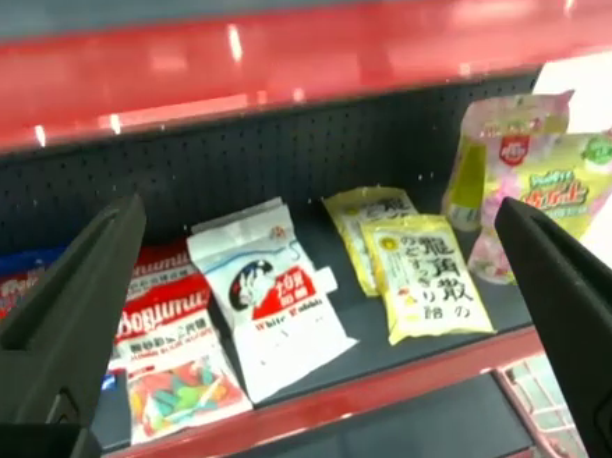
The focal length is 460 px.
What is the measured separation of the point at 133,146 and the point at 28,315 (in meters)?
0.511

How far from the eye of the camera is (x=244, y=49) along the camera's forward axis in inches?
7.92

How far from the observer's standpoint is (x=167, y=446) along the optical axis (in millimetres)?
469

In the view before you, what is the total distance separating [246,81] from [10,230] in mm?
507

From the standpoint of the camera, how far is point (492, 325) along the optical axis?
0.582 meters

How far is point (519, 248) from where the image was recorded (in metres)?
0.122

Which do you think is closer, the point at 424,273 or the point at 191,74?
the point at 191,74

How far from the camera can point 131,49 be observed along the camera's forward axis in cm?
18.8

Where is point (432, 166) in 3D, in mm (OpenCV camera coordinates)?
(204, -101, 746)

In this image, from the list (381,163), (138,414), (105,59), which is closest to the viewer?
(105,59)

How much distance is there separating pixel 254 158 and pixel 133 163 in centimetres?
15.8

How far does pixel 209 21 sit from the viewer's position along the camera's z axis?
194 mm

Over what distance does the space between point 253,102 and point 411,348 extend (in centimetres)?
42.6

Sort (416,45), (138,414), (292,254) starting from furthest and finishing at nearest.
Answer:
(292,254), (138,414), (416,45)

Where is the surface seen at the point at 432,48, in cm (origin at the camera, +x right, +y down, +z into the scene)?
(6.2, -8.9, 22.8)

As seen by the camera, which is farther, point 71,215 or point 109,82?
point 71,215

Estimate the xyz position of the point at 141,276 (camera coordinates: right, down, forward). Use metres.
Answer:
(-0.214, 0.062, 0.585)

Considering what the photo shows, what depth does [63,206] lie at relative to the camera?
57.3 cm

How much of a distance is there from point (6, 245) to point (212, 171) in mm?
283

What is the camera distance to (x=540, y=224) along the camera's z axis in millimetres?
118

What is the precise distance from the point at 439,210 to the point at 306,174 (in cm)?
21.5

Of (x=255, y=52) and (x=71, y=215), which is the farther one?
(x=71, y=215)

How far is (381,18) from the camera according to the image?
0.215 metres
